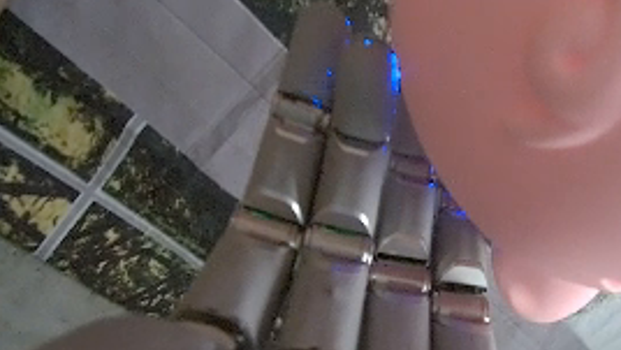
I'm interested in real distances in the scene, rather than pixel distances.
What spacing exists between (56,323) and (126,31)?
302 millimetres

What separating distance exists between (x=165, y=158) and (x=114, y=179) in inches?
2.68

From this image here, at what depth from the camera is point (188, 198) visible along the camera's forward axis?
614 mm

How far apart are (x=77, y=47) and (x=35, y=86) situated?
66mm

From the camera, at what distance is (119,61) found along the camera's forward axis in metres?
0.563

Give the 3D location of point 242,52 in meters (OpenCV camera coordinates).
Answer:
(-0.051, -0.097, 0.529)

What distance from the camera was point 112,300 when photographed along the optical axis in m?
0.694

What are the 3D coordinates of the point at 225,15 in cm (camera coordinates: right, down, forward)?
(-6.1, -12.2, 52.0)

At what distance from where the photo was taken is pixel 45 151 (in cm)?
63.8

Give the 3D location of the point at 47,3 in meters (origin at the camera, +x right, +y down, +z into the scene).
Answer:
(-0.202, -0.125, 0.557)

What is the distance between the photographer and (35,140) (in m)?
0.633

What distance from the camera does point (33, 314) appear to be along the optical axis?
2.120ft

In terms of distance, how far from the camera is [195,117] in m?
0.568

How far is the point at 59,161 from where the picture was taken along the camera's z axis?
0.641 m

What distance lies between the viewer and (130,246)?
661mm
